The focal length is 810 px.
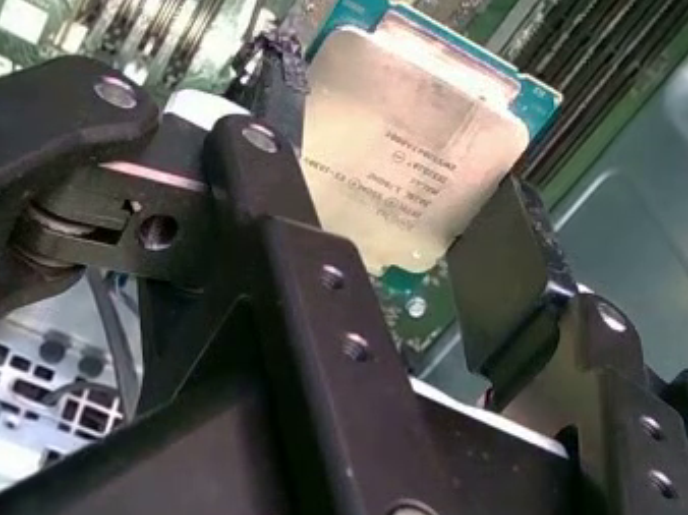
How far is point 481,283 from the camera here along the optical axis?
0.15 metres

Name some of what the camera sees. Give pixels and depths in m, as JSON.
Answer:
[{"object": "cpu", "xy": [410, 141], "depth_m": 0.150}]

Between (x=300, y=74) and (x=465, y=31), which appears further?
(x=465, y=31)

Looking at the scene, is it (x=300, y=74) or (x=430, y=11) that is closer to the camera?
(x=300, y=74)

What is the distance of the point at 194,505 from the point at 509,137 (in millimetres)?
103

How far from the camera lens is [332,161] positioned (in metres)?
0.15

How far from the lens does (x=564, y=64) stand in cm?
25.4

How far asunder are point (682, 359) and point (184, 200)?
0.15m

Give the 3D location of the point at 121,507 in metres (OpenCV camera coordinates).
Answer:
(-0.017, 0.019, 0.063)

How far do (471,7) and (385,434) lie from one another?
0.648ft

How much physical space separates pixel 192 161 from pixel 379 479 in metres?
0.06

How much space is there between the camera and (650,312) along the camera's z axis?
22.7 cm

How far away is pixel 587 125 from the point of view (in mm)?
266

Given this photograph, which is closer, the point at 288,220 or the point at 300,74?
the point at 288,220

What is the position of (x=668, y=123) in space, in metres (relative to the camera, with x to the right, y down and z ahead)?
(0.103, -0.043, 0.255)

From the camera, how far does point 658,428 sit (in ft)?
0.33

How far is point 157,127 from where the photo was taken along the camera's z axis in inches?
4.43

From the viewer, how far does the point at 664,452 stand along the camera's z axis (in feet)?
0.31
